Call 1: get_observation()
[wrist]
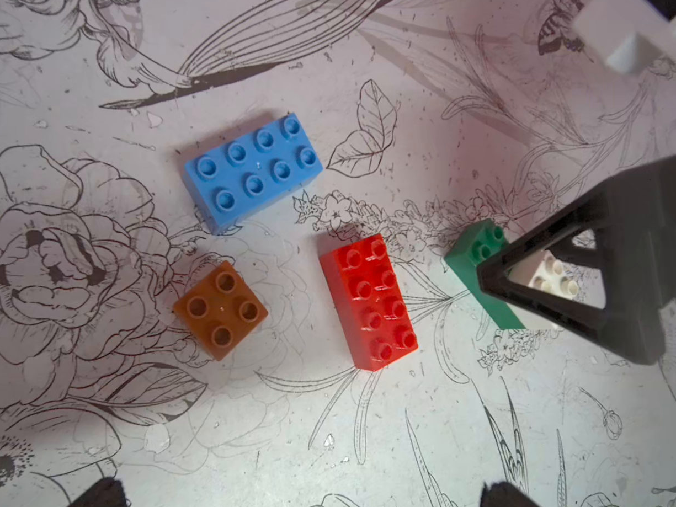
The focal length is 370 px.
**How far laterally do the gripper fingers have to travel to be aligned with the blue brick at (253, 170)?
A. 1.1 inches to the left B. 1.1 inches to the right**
A. 1.1 inches to the left

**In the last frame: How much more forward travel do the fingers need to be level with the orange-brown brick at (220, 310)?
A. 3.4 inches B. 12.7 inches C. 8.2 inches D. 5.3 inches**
A. 3.4 inches

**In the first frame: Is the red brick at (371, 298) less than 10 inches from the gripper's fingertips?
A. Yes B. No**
A. Yes

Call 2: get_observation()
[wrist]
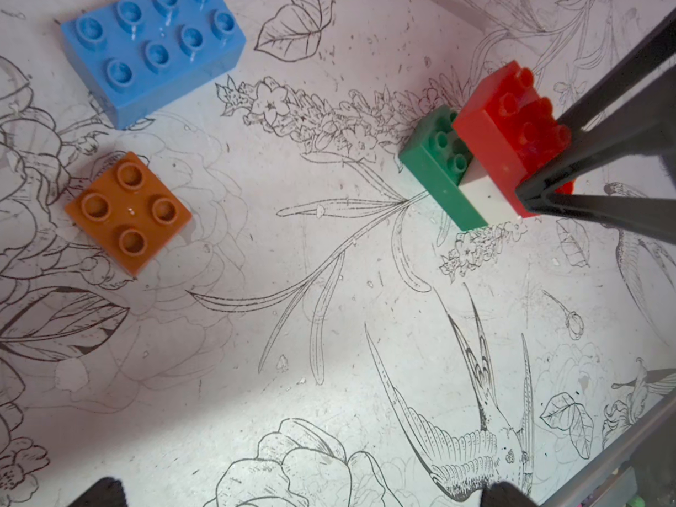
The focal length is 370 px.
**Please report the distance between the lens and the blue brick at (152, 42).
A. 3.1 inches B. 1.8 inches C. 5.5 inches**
C. 5.5 inches

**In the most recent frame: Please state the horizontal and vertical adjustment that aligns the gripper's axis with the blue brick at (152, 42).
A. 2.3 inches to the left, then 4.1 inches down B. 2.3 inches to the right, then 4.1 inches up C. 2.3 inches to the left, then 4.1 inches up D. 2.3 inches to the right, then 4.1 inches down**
C. 2.3 inches to the left, then 4.1 inches up

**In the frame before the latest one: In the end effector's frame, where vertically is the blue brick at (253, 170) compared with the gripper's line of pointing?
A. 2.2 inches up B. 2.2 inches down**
A. 2.2 inches up

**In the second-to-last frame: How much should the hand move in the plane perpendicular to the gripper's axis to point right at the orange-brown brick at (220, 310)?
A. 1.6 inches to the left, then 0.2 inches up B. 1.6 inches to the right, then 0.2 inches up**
A. 1.6 inches to the left, then 0.2 inches up

